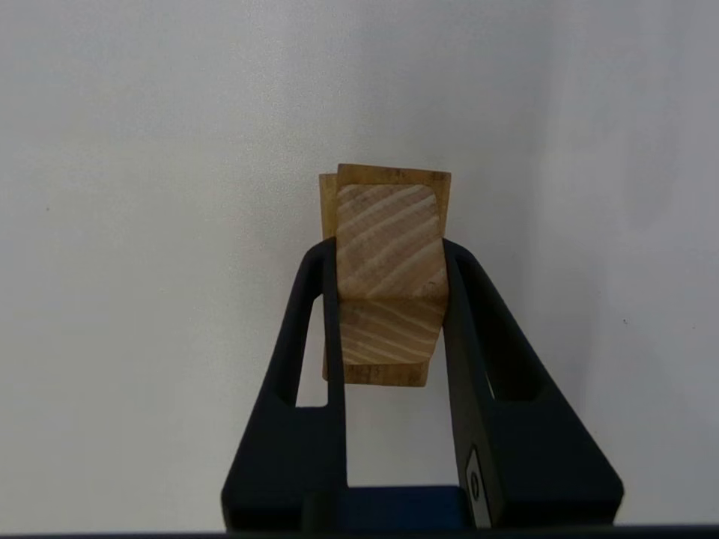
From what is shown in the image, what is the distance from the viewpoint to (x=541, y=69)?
0.16 meters

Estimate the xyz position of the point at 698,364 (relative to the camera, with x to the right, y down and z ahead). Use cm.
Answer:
(12.7, 3.6, 18.0)

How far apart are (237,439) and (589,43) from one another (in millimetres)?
185

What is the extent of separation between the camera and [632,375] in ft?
0.59

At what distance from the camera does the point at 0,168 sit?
0.16 meters

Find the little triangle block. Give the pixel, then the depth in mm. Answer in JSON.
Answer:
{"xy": [390, 254], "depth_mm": 109}

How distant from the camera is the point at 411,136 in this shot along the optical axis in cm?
16.1

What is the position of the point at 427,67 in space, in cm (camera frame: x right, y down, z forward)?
(2.2, -6.5, 15.7)

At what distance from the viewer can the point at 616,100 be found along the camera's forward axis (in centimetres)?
16.1

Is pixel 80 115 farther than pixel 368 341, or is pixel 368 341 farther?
pixel 80 115

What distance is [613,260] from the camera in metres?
0.17

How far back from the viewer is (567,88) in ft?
0.52

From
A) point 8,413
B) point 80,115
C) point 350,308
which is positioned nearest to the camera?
point 350,308

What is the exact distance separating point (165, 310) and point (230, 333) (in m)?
0.02

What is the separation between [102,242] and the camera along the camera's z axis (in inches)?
6.52

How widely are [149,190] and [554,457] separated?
0.15m

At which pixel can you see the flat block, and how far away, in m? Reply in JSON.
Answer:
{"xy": [380, 371], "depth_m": 0.126}

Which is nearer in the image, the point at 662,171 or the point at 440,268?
the point at 440,268

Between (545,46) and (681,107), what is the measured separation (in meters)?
0.05
